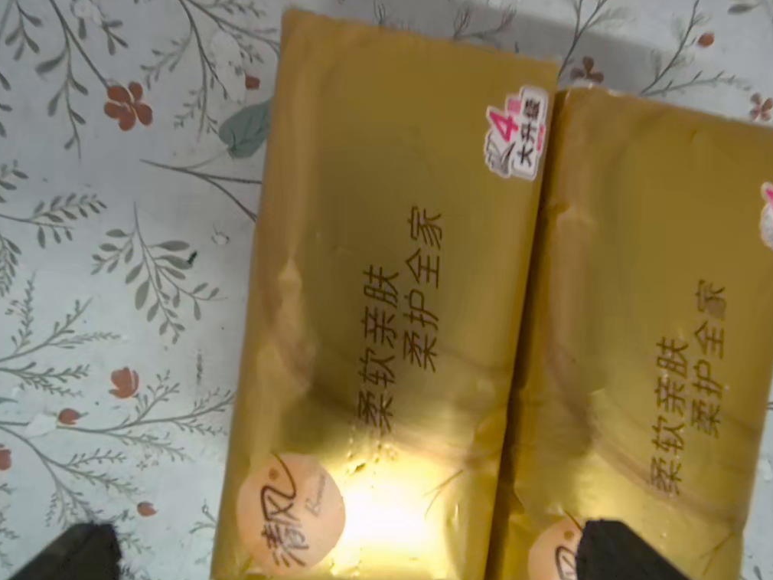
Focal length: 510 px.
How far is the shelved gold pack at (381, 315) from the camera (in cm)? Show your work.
Physical span ≈ 7.6 cm
Edge pixels: (249, 298), (518, 334)
Span in the image = sqrt((518 - 249)^2 + (334 - 298)^2) = 271 px
Depth = focal length * physical span / span in the image = 510 * 7.6 / 271 = 14.3 cm
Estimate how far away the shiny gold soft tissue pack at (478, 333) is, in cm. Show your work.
Physical span ≈ 15.3 cm
Edge pixels: (249, 297), (770, 380)
Span in the image = sqrt((770 - 249)^2 + (380 - 297)^2) = 528 px
Depth = focal length * physical span / span in the image = 510 * 15.3 / 528 = 14.8 cm
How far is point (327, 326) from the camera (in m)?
0.137
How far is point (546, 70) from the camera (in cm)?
14.8
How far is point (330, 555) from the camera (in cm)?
13.8
